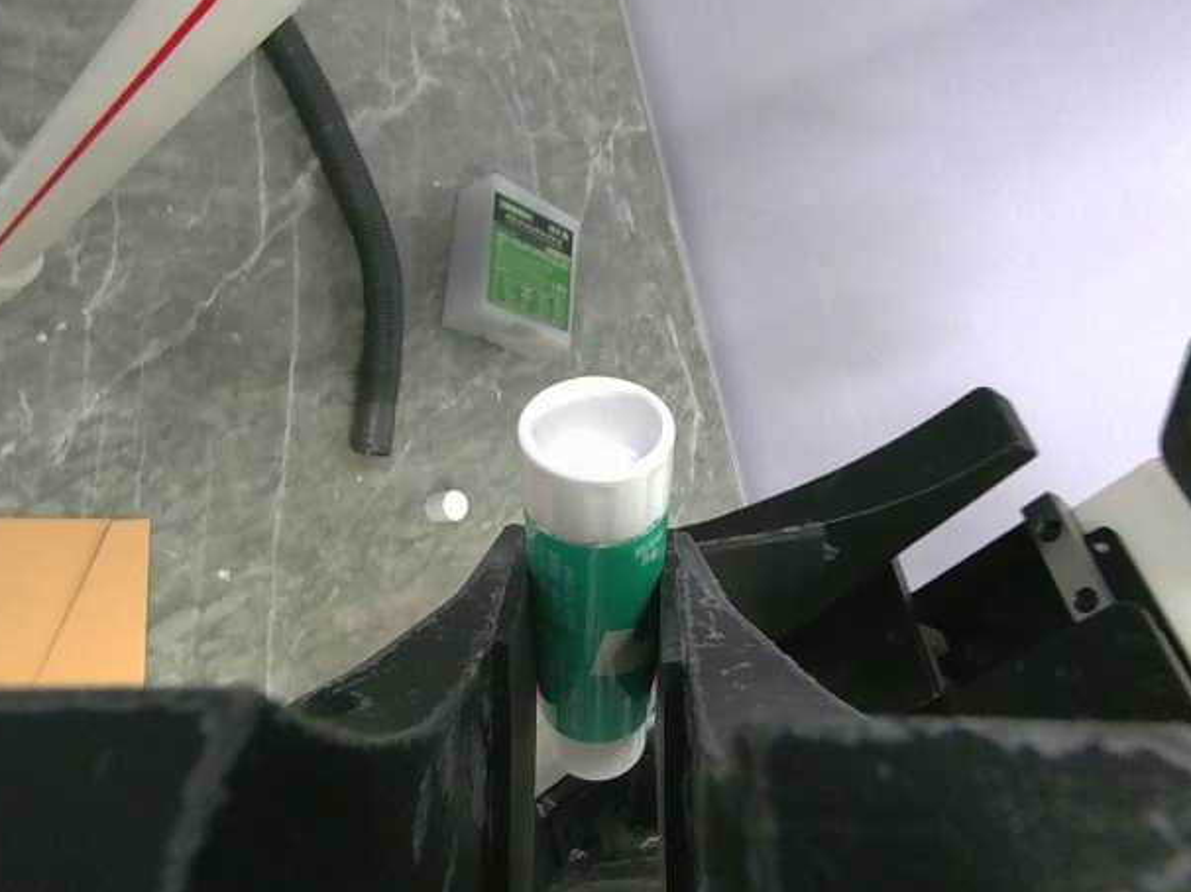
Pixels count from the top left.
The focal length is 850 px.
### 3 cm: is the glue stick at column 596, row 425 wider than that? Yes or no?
No.

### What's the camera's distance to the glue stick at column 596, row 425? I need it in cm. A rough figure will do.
11 cm.

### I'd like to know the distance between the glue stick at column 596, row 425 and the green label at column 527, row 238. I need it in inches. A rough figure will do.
20 in.

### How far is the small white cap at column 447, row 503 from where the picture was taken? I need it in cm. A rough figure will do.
55 cm.

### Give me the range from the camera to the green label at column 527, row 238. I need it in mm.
597 mm.

